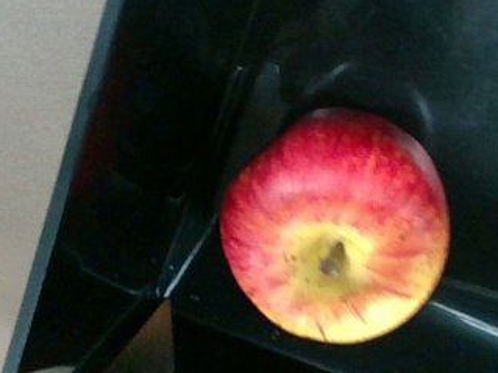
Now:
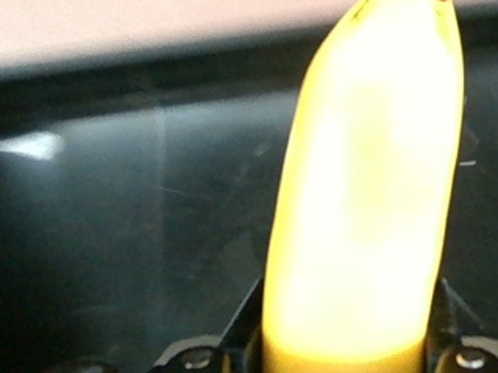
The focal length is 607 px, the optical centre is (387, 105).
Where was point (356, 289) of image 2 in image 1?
out of view
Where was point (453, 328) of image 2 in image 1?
on the gripper
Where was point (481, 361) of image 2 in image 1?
on the gripper
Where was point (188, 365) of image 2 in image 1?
on the gripper
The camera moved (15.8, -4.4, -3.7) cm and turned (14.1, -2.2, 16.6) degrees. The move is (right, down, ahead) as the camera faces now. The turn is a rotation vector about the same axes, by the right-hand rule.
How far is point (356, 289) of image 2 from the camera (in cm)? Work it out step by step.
In image 1: out of view, so can't triangulate
Estimated depth ≈ 12.0 cm
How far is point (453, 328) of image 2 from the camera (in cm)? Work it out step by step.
In image 1: it moves with the camera, so can't triangulate
Estimated depth ≈ 13.5 cm
